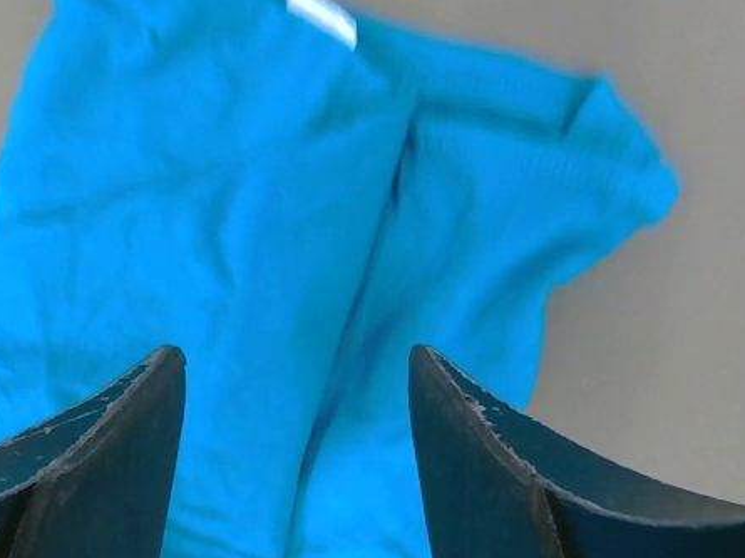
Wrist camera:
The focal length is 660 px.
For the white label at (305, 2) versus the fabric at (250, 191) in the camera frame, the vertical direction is up.
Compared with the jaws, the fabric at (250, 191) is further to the left in the image.
